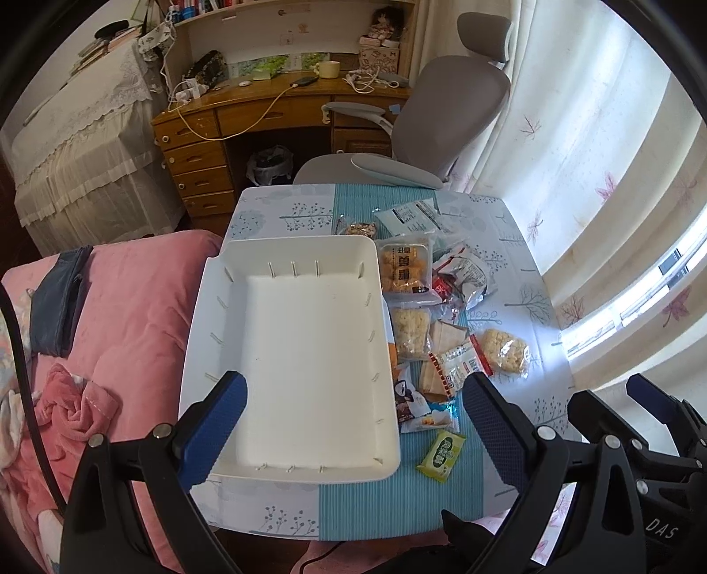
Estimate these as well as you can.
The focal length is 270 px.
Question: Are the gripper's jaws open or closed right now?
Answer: The gripper is open, with a wide gap between its jaws.

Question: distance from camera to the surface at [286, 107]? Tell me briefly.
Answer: 86.3 cm, roughly.

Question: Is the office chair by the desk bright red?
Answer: No, the office chair is grey.

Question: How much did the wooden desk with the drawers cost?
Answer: I can't tell what the desk cost from a photo.

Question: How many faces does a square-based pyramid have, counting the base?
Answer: Five faces

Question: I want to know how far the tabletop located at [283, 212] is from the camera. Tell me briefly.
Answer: I'd estimate 52.5 cm.

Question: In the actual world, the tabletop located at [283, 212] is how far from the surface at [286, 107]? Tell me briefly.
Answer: 69.1 cm

